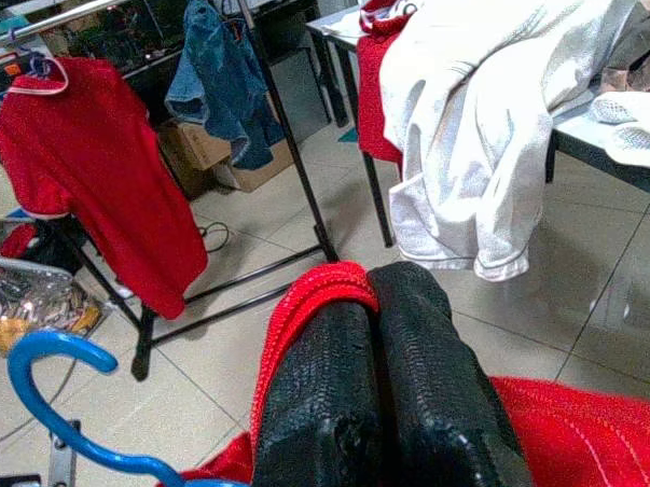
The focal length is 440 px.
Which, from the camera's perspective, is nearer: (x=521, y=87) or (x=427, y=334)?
(x=427, y=334)

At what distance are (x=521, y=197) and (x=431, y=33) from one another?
26.4 cm

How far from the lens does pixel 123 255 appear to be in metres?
1.134

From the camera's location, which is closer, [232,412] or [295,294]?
[295,294]

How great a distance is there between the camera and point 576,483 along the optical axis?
0.079 metres

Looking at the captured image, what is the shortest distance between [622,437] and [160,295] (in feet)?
4.079

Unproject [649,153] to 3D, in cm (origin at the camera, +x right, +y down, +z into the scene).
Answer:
(20.4, -5.7, 26.7)

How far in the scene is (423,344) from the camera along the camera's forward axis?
0.066m

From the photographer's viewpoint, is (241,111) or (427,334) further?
(241,111)

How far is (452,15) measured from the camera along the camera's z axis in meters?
0.503

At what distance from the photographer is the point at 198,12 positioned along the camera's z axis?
96.1 cm

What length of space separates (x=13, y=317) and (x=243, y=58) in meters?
1.199

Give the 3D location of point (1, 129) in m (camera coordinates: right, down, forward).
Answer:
(-0.696, -0.245, 0.939)

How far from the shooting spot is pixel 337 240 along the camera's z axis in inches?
56.33

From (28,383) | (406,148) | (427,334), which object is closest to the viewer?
(427,334)

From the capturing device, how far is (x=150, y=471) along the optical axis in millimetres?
151

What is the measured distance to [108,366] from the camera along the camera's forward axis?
123mm

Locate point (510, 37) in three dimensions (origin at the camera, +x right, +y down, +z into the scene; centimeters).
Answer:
(17.3, -19.3, 39.9)

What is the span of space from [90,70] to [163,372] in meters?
0.836

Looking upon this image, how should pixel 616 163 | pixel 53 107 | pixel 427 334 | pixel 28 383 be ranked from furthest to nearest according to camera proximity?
1. pixel 53 107
2. pixel 616 163
3. pixel 28 383
4. pixel 427 334

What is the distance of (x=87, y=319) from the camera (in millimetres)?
1549

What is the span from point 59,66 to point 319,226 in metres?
0.751

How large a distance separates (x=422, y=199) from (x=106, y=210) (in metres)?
0.941
